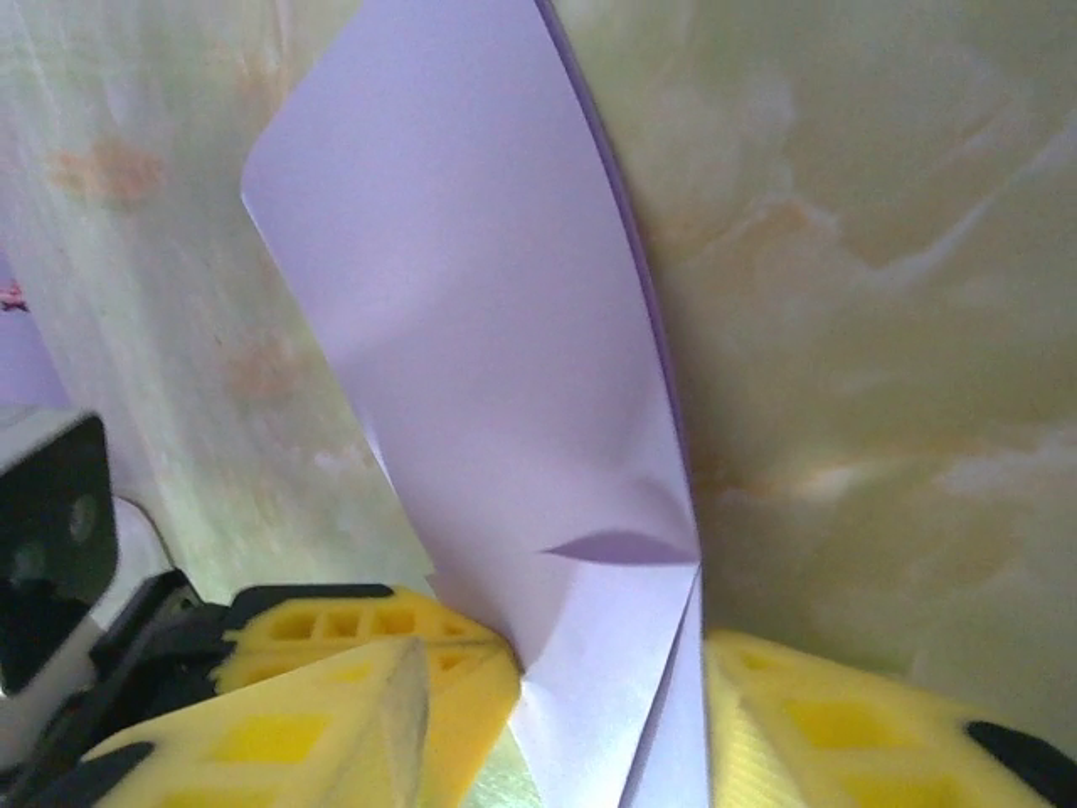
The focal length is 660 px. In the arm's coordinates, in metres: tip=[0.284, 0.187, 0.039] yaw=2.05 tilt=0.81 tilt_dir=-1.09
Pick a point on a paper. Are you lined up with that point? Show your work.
Paper: pixel (431, 192)
Spot straight below the gripper: (666, 577)
Offset right in the image ≈ -0.054 m
Offset up in the image ≈ 0.057 m
Image right, in the arm's axes = (cos(yaw), sin(yaw)) = (cos(2.05), sin(2.05)) = (-0.461, 0.887)
Image up, in the arm's axes = (-sin(yaw), cos(yaw)) = (-0.887, -0.461)
Move = offset right · image right + offset up · image up = -0.054 · (-0.461, 0.887) + 0.057 · (-0.887, -0.461) = (-0.026, -0.074) m
Goal = tip + move = (0.284, 0.187) + (-0.026, -0.074) = (0.258, 0.113) m
Length of the move = √((-0.026)² + (-0.074)²) = 0.078 m
Lined up (within 0.02 m)? 0.078 ≥ 0.02, so no
